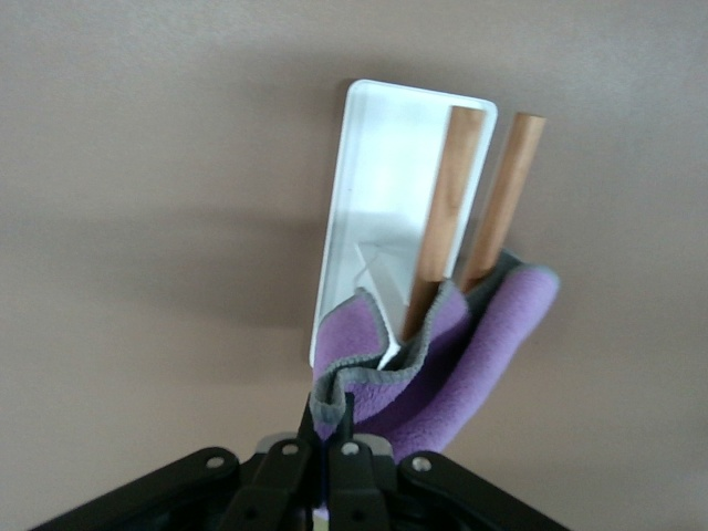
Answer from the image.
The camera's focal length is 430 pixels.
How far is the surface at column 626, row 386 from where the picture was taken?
about 45.6 cm
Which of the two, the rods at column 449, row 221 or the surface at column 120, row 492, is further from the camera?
the rods at column 449, row 221
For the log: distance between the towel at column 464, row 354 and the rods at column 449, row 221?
about 6.6 cm
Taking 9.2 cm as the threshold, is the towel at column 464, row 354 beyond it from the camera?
yes
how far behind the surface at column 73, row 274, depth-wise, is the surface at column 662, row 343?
about 11.6 cm
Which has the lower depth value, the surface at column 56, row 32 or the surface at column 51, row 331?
the surface at column 56, row 32
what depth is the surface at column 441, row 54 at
about 28.6 cm
